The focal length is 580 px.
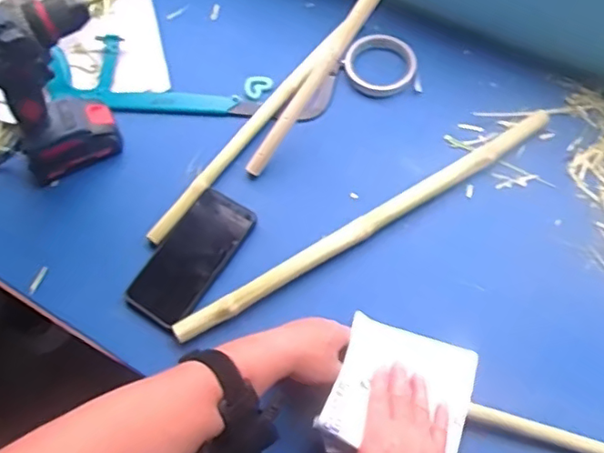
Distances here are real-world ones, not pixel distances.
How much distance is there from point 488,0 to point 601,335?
46.1cm

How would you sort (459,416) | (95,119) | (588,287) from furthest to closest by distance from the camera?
1. (95,119)
2. (588,287)
3. (459,416)

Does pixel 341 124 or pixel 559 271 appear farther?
pixel 341 124

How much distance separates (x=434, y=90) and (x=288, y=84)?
190mm

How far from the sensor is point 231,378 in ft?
1.576

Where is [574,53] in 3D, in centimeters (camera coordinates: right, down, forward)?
(38.5, -24.5, 82.5)

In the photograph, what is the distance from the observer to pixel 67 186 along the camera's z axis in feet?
2.470

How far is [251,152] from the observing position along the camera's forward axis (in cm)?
73.7

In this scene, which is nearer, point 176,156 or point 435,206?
point 435,206

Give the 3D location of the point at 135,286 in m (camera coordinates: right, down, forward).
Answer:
(-0.190, 0.068, 0.667)

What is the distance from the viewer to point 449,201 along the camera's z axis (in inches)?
27.42

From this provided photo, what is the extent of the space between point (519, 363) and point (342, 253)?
22.3 cm

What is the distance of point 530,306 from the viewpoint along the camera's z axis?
64.3cm

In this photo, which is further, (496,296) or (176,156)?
(176,156)

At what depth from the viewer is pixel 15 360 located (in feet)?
4.851

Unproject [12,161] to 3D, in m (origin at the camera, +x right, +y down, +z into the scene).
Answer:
(-0.364, -0.082, 0.734)

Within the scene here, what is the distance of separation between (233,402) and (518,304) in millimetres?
344

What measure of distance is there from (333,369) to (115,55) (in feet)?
1.743

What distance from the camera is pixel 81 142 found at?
71.2 centimetres

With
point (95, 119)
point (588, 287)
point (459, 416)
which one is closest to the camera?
point (459, 416)

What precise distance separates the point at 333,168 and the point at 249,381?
12.97 inches

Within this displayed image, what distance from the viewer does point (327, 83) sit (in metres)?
0.766

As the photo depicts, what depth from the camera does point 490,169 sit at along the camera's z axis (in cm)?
70.9
